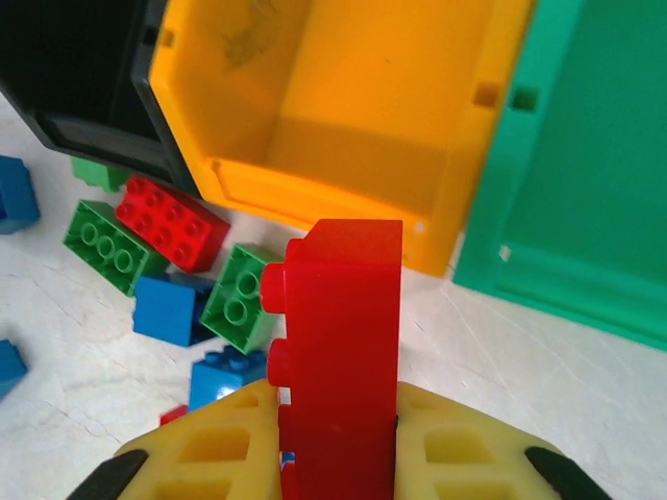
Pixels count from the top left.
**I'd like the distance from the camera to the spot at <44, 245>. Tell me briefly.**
Roughly 293 mm from the viewpoint.

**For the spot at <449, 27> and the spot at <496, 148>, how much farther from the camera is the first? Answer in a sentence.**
It's 78 mm deeper.

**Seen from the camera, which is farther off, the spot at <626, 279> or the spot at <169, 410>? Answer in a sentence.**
The spot at <169, 410> is deeper.

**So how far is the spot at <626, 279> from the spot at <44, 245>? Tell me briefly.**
Around 343 mm.

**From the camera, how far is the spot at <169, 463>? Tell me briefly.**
60 mm, roughly.

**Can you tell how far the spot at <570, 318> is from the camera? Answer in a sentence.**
I'd estimate 144 mm.

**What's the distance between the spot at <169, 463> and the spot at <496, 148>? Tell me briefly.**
Looks like 102 mm.

